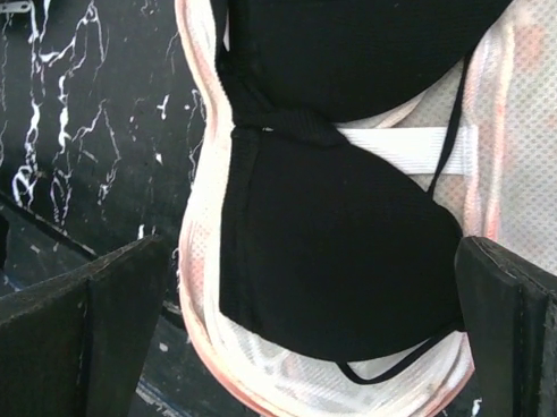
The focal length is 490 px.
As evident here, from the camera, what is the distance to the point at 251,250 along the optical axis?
272 millimetres

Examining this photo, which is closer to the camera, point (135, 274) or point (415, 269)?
point (135, 274)

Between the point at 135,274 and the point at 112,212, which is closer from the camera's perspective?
the point at 135,274

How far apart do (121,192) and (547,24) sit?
28.9 cm

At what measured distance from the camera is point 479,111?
206mm

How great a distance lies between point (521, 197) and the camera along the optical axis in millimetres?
219

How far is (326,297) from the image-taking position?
0.249 m

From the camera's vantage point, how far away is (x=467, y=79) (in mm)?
203

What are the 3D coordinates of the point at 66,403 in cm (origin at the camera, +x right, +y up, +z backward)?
(-3.8, -3.6, -9.7)

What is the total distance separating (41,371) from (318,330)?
182 millimetres

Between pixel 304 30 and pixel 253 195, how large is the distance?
0.091 metres

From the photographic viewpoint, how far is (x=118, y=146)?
35.8cm

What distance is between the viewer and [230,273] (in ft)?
0.937

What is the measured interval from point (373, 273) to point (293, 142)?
77mm

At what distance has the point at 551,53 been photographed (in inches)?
7.92

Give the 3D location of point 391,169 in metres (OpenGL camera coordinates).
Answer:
(0.053, 0.018, -0.222)

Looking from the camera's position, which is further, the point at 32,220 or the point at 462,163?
the point at 32,220

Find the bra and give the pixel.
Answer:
[345, 241]
